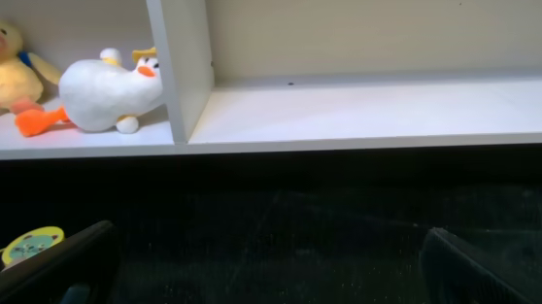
My fingers vs the yellow plush duck at pixel (10, 84): how far apart, left to right? (in centimetres) Positive means right.
-32.1
Determine the axial distance between the fingertips and the yellow plush duck at pixel (10, 84). (in centimetres)
28.6
